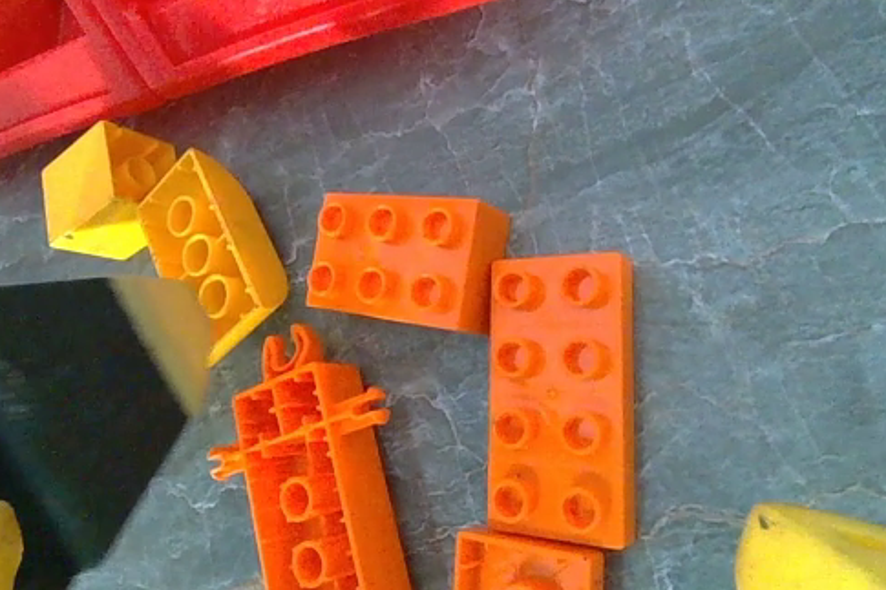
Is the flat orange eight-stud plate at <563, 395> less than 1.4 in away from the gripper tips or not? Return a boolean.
False

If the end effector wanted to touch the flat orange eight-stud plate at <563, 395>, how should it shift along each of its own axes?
1.6 in to the right, 0.9 in down, 2.5 in forward

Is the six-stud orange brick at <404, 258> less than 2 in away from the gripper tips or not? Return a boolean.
False

